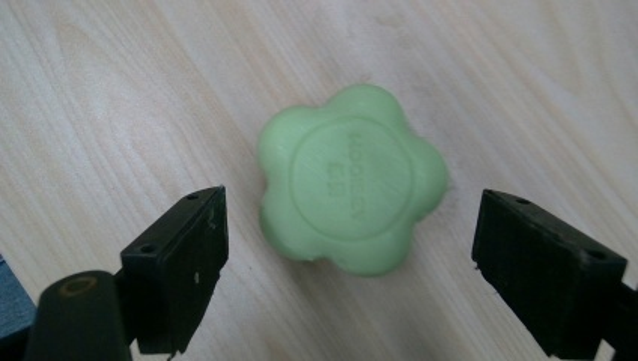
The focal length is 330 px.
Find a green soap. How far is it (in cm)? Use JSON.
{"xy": [355, 172], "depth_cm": 10.1}
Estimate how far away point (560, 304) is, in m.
0.065
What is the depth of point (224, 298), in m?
0.134
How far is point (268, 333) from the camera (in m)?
0.134
